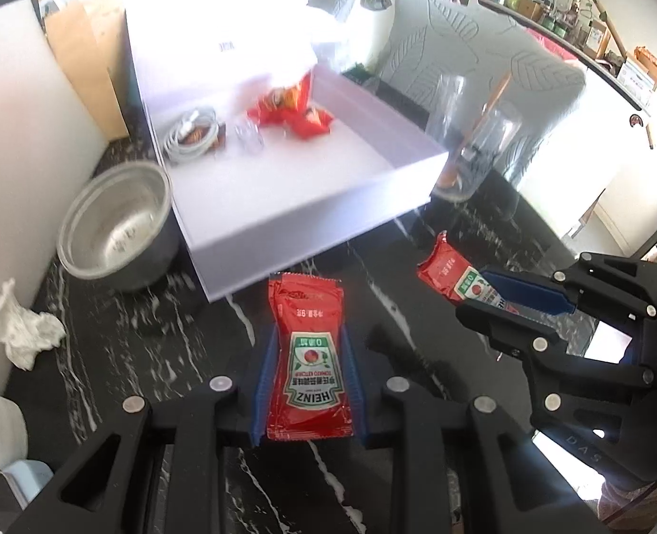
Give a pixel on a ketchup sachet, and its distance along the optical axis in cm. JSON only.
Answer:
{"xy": [308, 362], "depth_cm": 11.6}

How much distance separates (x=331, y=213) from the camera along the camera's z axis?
19.8cm

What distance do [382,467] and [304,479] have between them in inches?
1.93

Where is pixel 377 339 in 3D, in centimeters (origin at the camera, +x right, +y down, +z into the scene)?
(3.5, 5.0, 19.9)

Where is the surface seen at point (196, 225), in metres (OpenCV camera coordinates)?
(-0.109, -0.034, 0.223)

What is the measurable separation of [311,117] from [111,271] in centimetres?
23.9

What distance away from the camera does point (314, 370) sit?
0.377ft

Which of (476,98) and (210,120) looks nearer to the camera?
(210,120)

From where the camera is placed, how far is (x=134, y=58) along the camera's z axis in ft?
0.700

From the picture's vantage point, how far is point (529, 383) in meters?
0.092

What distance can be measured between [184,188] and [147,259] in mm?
112

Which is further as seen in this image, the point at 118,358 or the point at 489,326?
the point at 118,358

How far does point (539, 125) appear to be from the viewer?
1.194ft

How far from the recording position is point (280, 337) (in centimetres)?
12.0

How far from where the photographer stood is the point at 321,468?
0.148 metres

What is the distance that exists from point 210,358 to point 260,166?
0.607ft

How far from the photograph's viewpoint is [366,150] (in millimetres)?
305

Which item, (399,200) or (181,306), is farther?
(399,200)
